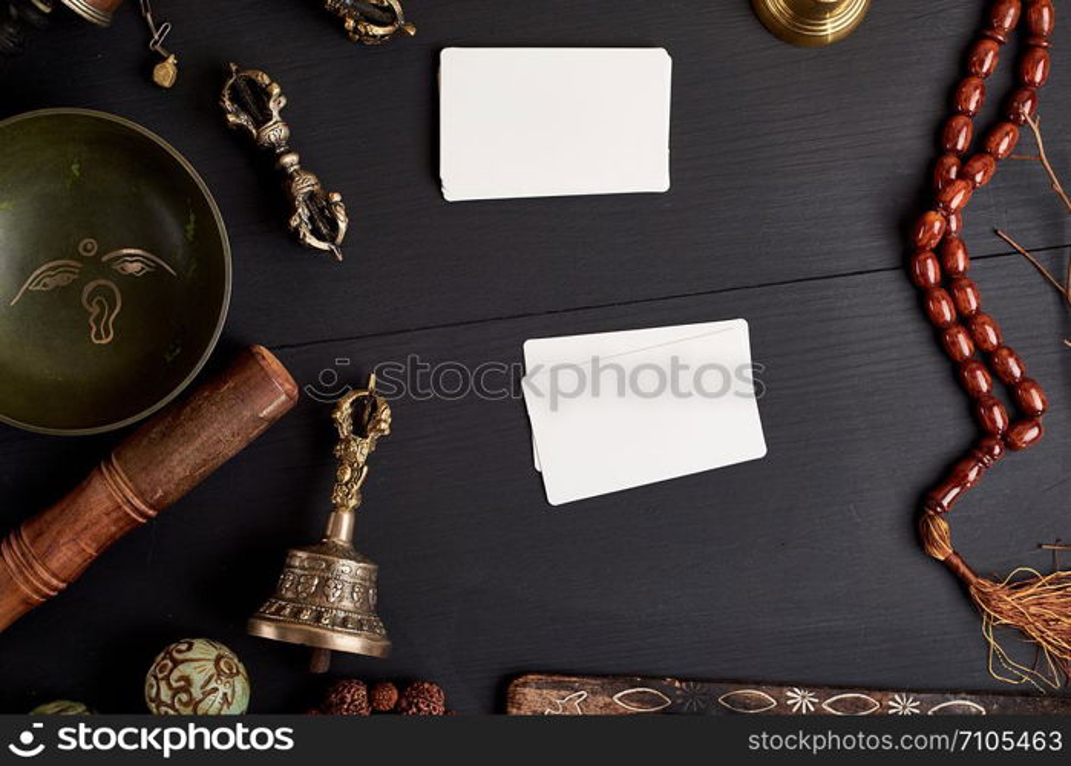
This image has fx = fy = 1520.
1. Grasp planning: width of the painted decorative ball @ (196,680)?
3.9 centimeters.
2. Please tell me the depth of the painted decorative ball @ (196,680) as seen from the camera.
57.2 centimeters.
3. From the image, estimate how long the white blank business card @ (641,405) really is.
9.2 centimeters.
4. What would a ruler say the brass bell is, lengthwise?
11.3 centimeters.
